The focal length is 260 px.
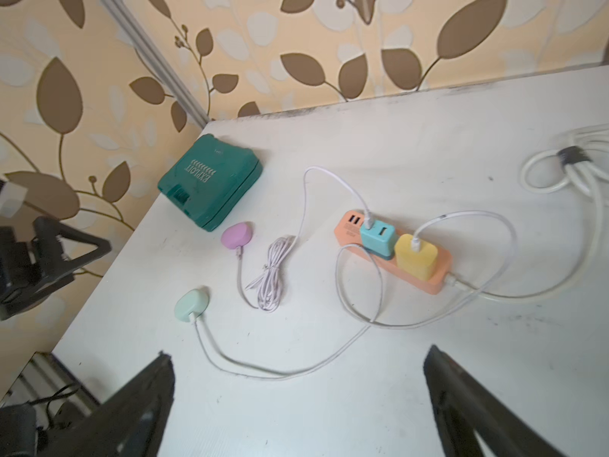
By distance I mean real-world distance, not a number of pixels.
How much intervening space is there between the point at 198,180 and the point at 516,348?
60.7cm

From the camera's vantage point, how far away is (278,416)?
32.8cm

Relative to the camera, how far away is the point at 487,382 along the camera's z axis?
0.270 metres

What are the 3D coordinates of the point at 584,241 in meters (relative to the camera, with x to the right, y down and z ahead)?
(0.316, 0.013, 0.298)

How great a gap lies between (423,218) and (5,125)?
0.811 m

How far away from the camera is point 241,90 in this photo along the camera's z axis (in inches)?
27.24

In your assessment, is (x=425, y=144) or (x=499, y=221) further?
(x=425, y=144)

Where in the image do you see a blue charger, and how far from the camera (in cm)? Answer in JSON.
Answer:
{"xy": [378, 237], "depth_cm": 32.6}

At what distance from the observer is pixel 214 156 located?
61.5cm

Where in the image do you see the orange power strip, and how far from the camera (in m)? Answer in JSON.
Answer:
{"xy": [434, 283], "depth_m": 0.313}

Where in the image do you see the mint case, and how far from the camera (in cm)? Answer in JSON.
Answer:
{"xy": [192, 303], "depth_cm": 46.3}

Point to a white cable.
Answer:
(270, 378)

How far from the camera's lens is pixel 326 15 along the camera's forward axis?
49.3 cm

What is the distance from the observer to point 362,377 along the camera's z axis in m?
0.314

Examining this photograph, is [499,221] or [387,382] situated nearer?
[387,382]

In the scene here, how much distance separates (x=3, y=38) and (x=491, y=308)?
3.070ft

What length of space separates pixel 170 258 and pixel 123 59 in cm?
51.7

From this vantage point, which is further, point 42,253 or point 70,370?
point 70,370

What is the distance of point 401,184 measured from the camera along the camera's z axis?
43.3cm

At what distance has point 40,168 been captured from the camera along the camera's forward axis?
0.545 metres

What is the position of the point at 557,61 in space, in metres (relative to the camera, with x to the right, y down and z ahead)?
(0.430, -0.266, 0.443)
